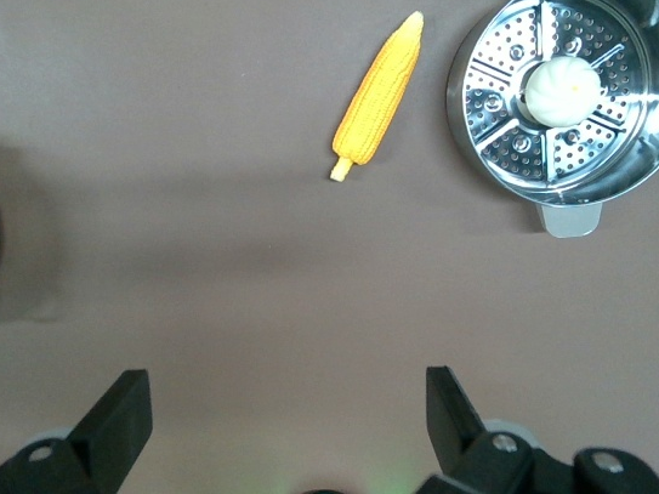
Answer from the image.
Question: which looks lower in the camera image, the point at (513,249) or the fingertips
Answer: The fingertips

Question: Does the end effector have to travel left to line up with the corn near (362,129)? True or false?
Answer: False

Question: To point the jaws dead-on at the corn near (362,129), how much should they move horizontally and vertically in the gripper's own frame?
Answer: Right by 6.1 cm, then up by 10.1 cm

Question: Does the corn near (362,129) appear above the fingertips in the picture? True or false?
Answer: True

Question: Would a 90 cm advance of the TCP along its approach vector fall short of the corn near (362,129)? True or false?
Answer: False

